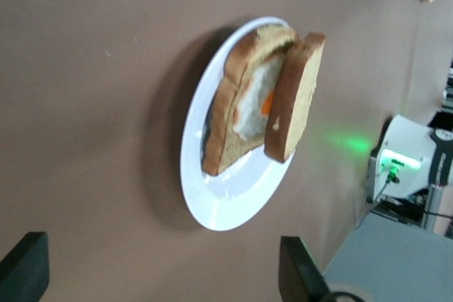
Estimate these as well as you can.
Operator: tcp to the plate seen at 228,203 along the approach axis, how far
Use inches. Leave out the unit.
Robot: 9.5
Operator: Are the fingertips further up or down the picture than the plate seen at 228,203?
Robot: down
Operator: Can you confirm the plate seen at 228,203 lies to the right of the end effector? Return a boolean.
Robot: true
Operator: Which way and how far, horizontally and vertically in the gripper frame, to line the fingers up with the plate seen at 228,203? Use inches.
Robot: 2.0 to the right / 2.3 down
